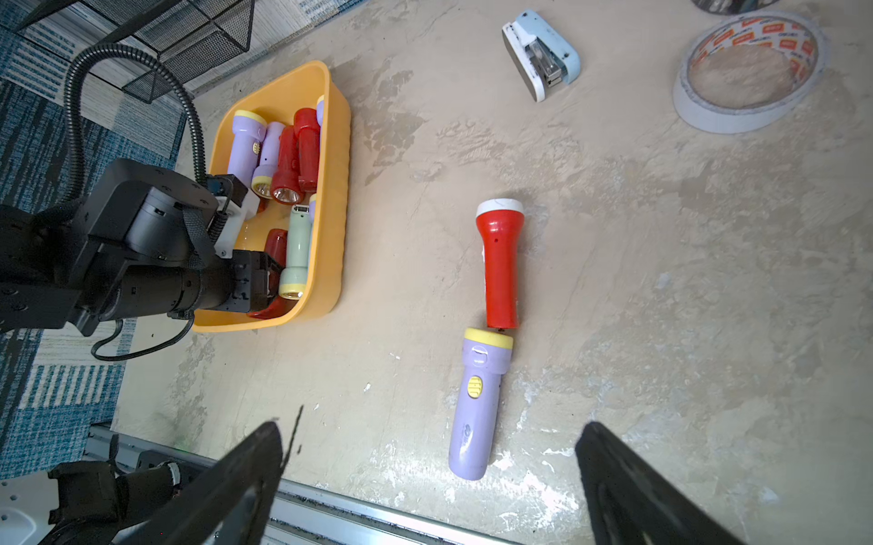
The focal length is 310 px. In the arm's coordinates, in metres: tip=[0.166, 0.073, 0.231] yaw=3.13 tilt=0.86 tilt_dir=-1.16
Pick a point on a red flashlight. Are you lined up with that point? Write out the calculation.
Red flashlight: pixel (498, 212)
Going straight down, the gripper lands at: (535, 396)
Gap right in the image ≈ -0.012 m
Gap up in the image ≈ 0.156 m
Image right, in the arm's axes = (cos(yaw), sin(yaw)) = (cos(3.13), sin(3.13)) = (-1.000, 0.012)
Image up, in the arm's axes = (-sin(yaw), cos(yaw)) = (-0.012, -1.000)
Move = gap right · image right + gap up · image up = -0.012 · (-1.000, 0.012) + 0.156 · (-0.012, -1.000) = (0.010, -0.156) m
Goal = tip + move = (0.166, 0.073) + (0.010, -0.156) = (0.176, -0.083) m
Distance to move = √(0.010² + (-0.156)²) = 0.156 m
Lined up (within 0.02 m)? 0.156 ≥ 0.02, so no
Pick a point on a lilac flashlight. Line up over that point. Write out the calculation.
Lilac flashlight: pixel (486, 354)
Going straight down, the gripper lands at: (535, 396)
Gap right in the image ≈ -0.032 m
Gap up in the image ≈ 0.034 m
Image right, in the arm's axes = (cos(yaw), sin(yaw)) = (cos(3.13), sin(3.13)) = (-1.000, 0.012)
Image up, in the arm's axes = (-sin(yaw), cos(yaw)) = (-0.012, -1.000)
Move = gap right · image right + gap up · image up = -0.032 · (-1.000, 0.012) + 0.034 · (-0.012, -1.000) = (0.032, -0.034) m
Goal = tip + move = (0.166, 0.073) + (0.032, -0.034) = (0.198, 0.039) m
Distance to move = √(0.032² + (-0.034)²) = 0.047 m
Lined up before the move (within 0.02 m)? 0.047 ≥ 0.02, so no
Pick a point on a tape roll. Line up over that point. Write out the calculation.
Tape roll: pixel (780, 31)
Going straight down, the gripper lands at: (535, 396)
Gap right in the image ≈ 0.225 m
Gap up in the image ≈ 0.275 m
Image right, in the arm's axes = (cos(yaw), sin(yaw)) = (cos(3.13), sin(3.13)) = (-1.000, 0.012)
Image up, in the arm's axes = (-sin(yaw), cos(yaw)) = (-0.012, -1.000)
Move = gap right · image right + gap up · image up = 0.225 · (-1.000, 0.012) + 0.275 · (-0.012, -1.000) = (-0.228, -0.272) m
Goal = tip + move = (0.166, 0.073) + (-0.228, -0.272) = (-0.062, -0.199) m
Distance to move = √((-0.228)² + (-0.272)²) = 0.355 m
Lined up before the move (within 0.02 m)? 0.355 ≥ 0.02, so no
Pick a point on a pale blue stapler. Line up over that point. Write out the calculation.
Pale blue stapler: pixel (544, 55)
Going straight down, the gripper lands at: (535, 396)
Gap right in the image ≈ 0.044 m
Gap up in the image ≈ 0.331 m
Image right, in the arm's axes = (cos(yaw), sin(yaw)) = (cos(3.13), sin(3.13)) = (-1.000, 0.012)
Image up, in the arm's axes = (-sin(yaw), cos(yaw)) = (-0.012, -1.000)
Move = gap right · image right + gap up · image up = 0.044 · (-1.000, 0.012) + 0.331 · (-0.012, -1.000) = (-0.048, -0.330) m
Goal = tip + move = (0.166, 0.073) + (-0.048, -0.330) = (0.118, -0.257) m
Distance to move = √((-0.048)² + (-0.330)²) = 0.333 m
Lined up before the move (within 0.02 m)? 0.333 ≥ 0.02, so no
